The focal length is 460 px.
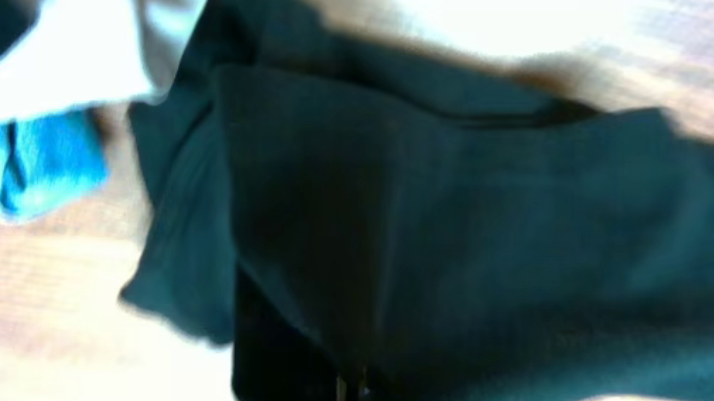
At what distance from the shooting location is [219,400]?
1.099 feet

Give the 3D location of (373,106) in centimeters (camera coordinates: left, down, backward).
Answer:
(-0.7, -3.8, -19.0)

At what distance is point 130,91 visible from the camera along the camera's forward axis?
156 millimetres

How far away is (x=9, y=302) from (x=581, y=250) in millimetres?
328

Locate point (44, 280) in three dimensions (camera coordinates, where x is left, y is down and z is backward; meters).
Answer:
(0.184, 0.047, -0.265)

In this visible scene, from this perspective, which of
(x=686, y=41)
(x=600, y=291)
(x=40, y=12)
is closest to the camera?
(x=40, y=12)

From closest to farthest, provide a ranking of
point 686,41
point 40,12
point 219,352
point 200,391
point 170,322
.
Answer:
point 40,12, point 686,41, point 170,322, point 219,352, point 200,391

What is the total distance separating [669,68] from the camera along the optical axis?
19.1cm

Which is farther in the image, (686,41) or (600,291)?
(600,291)

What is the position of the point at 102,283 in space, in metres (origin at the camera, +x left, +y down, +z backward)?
(0.149, 0.049, -0.265)

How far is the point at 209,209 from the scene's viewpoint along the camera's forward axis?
0.217 metres

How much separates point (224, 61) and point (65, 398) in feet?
1.001

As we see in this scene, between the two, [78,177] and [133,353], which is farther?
[133,353]

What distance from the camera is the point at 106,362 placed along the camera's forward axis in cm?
31.0

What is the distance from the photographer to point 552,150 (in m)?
0.205

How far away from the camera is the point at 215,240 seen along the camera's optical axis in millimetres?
223

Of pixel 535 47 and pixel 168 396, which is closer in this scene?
pixel 535 47

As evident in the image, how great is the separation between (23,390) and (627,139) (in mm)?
424

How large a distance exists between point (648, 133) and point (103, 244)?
0.276m

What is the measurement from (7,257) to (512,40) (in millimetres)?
285

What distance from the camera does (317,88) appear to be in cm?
18.6

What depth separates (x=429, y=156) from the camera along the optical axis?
0.200m

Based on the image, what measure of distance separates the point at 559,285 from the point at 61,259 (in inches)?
10.47
